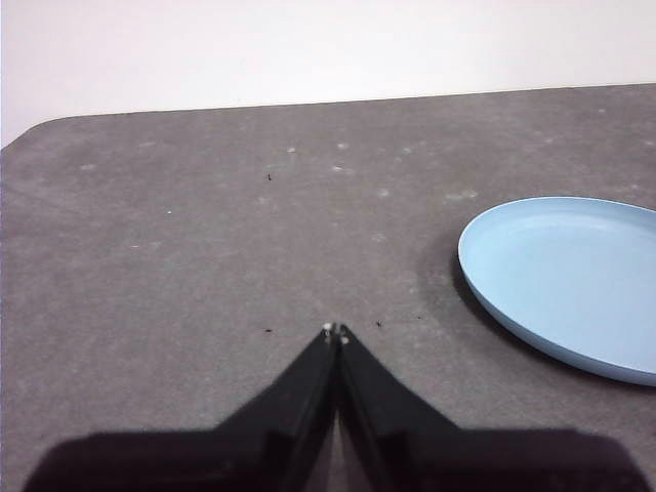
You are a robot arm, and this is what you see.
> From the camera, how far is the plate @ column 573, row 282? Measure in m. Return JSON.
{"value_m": 0.33}
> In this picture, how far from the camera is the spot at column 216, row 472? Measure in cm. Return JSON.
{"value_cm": 5}
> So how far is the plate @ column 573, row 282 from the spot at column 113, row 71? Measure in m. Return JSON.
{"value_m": 0.66}
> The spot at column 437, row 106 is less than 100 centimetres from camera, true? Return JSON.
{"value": true}
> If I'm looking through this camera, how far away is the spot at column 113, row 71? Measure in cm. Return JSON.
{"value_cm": 67}
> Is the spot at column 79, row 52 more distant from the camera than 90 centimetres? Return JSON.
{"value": false}
